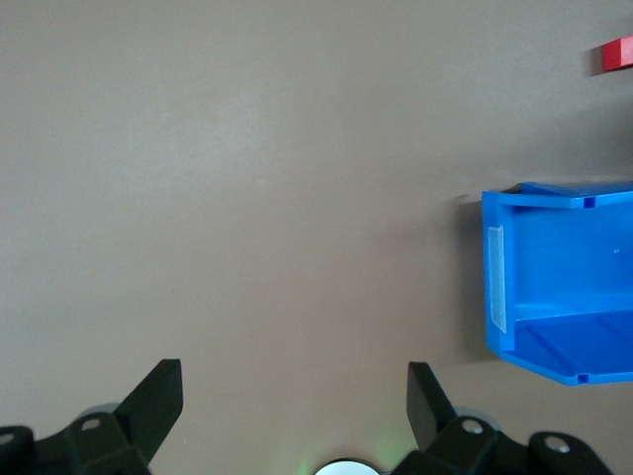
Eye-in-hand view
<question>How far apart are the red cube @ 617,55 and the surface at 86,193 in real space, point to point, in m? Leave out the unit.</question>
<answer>0.810</answer>
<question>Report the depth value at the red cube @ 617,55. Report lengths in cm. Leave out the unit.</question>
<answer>51.9</answer>
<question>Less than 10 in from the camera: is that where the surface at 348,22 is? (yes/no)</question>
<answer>No</answer>
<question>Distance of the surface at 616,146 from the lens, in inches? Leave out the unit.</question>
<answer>22.0</answer>
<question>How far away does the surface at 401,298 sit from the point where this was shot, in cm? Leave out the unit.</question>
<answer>62.9</answer>
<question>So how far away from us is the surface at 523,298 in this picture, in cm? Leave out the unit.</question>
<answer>62.8</answer>
